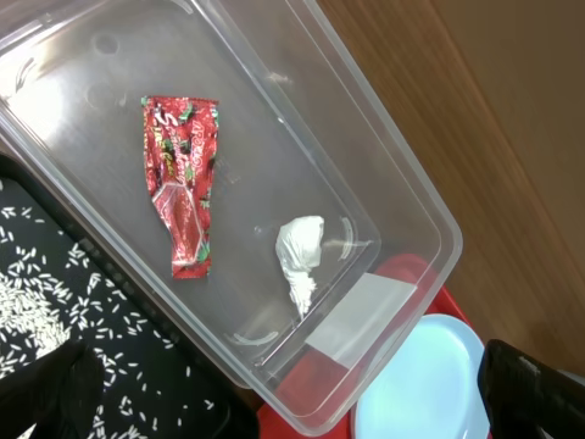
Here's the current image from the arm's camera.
> How far off is the spot at pixel column 505, row 281 from whoever took this picture in inches?
19.1
> camera to the spot at pixel column 34, row 161 longer than camera to the spot at pixel column 244, row 299? True or false?
False
> Estimate how far from the lens the spot at pixel column 265, row 259 is. I need it in inches.
13.4
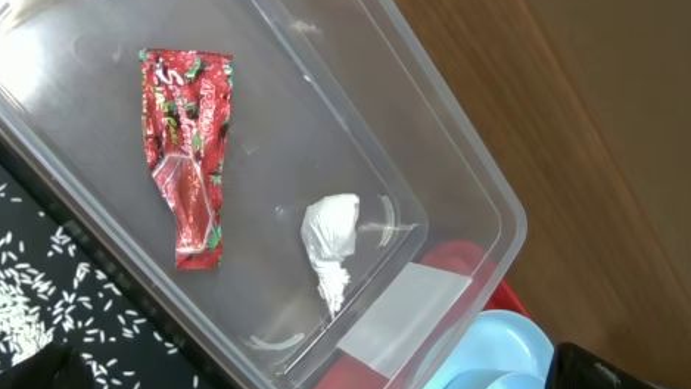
> How far off is the spot at pixel column 435, row 302 from whoever took this picture in inches?
11.8
> camera to the spot at pixel column 369, row 317 longer than camera to the spot at pixel column 562, row 145? True or false?
False
> Estimate how far from the lens the spot at pixel column 239, row 267 is. I need it in inches.
12.6
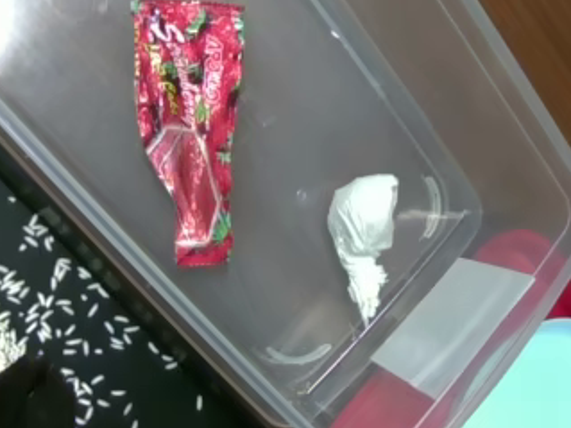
> How far off is the spot at pixel column 242, row 410 from whoever took this picture in inches?
12.6
> camera to the spot at pixel column 2, row 423 longer than camera to the spot at pixel column 451, row 402? True or false?
False
> Estimate how far from the lens the spot at pixel column 92, row 366 is. I need it in inches.
11.8
